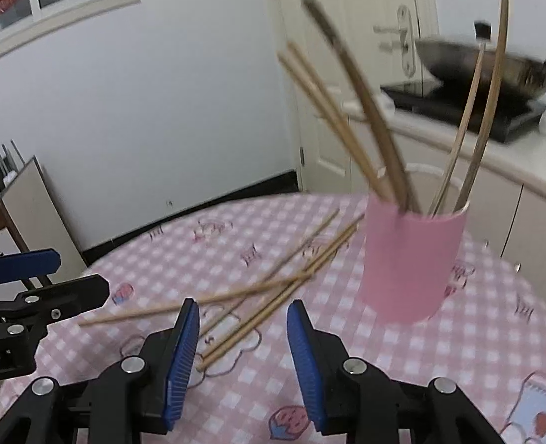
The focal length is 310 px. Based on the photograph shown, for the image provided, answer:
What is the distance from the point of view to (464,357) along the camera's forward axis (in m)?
0.20

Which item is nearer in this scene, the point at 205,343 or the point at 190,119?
the point at 205,343

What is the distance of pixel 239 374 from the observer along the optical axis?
0.22 meters

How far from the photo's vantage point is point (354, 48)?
3.515 ft

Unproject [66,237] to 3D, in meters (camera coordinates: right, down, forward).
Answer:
(-1.003, 0.069, 1.265)

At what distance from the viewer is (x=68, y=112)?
1163 millimetres

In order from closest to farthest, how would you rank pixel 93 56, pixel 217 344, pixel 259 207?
pixel 217 344, pixel 259 207, pixel 93 56

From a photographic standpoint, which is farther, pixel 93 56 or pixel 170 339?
pixel 93 56

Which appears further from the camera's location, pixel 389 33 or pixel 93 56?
pixel 93 56

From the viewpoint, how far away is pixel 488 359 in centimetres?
18.8

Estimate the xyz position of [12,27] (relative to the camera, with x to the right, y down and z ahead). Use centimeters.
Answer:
(-124.5, -99.7, 87.5)

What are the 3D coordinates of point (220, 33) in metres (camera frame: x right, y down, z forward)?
(-0.239, -0.959, 1.340)

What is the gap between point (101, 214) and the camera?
4.774ft

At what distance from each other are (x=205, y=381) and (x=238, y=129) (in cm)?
155.7

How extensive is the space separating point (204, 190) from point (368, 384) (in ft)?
5.56

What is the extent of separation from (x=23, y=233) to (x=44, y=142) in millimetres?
615

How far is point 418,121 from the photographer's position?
1.567 ft

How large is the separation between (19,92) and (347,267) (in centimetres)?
156.4

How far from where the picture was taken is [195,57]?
4.410 feet

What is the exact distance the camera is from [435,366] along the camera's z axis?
19.8cm

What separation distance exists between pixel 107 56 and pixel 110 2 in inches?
11.04

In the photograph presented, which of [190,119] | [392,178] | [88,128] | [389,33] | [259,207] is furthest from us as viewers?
[190,119]

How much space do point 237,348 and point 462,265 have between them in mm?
241
